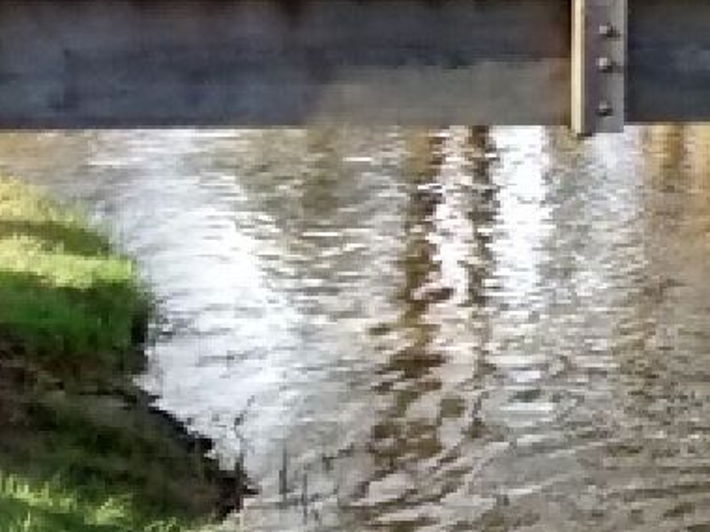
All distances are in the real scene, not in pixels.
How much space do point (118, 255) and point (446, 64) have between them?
8984 millimetres

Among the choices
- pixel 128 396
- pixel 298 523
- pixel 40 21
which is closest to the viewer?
pixel 40 21

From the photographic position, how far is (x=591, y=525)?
39.7 ft

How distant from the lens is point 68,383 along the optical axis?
14507mm

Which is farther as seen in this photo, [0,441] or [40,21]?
[0,441]

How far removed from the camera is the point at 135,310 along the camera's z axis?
16.7 m

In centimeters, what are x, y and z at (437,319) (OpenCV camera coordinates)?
(49, 31, 1726)

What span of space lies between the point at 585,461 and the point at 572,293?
504cm

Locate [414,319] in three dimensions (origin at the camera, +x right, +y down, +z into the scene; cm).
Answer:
(36, 31, 1730)

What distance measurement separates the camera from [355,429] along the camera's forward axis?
14081 mm

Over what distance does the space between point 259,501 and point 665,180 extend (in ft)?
39.4

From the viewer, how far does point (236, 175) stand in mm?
24403

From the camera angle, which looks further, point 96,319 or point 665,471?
point 96,319

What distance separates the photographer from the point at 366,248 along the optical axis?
2036 centimetres

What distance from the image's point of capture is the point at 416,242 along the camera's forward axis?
20659 mm

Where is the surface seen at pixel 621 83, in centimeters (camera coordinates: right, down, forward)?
(94, -65, 1031)

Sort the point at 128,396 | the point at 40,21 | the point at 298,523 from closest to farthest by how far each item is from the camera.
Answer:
the point at 40,21 → the point at 298,523 → the point at 128,396

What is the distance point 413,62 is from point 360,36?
215 mm

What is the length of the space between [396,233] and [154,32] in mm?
11022

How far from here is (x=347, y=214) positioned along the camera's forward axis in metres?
22.1

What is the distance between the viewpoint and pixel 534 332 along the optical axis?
16.8m

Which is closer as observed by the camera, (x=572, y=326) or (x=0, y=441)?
(x=0, y=441)

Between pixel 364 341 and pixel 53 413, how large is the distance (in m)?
3.52
